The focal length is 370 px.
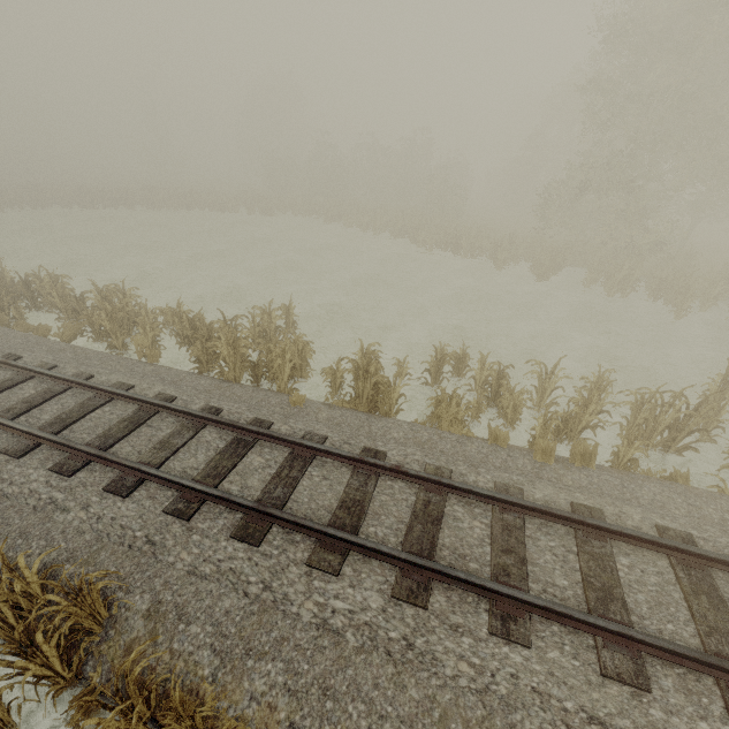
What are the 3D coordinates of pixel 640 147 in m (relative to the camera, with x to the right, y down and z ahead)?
(12.50, -9.81, 16.71)

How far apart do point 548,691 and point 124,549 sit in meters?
5.72

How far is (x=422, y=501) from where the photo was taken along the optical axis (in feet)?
19.8

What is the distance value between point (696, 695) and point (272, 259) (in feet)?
77.7

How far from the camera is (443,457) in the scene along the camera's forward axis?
7.06m

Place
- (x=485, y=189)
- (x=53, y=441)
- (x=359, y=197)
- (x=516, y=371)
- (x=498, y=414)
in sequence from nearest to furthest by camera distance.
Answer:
(x=53, y=441) → (x=498, y=414) → (x=516, y=371) → (x=359, y=197) → (x=485, y=189)

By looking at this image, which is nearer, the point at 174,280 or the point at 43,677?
the point at 43,677

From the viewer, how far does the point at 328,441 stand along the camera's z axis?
286 inches

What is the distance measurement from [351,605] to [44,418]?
726 centimetres

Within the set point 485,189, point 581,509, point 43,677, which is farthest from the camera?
point 485,189

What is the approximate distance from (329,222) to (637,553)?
1232 inches

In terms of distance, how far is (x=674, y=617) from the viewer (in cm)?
471

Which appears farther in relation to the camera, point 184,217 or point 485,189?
point 485,189

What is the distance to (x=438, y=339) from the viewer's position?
1396 centimetres

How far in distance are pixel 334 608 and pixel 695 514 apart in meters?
6.24

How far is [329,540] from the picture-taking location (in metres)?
5.35

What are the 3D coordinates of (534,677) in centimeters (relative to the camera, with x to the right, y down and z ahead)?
(191, 349, 412)

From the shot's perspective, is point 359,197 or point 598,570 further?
point 359,197

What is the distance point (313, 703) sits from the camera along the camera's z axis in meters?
3.97

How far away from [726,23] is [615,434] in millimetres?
18108

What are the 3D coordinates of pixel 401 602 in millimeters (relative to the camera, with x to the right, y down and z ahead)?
(475, 3051, 4728)

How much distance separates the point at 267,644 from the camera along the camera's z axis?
4.40 m
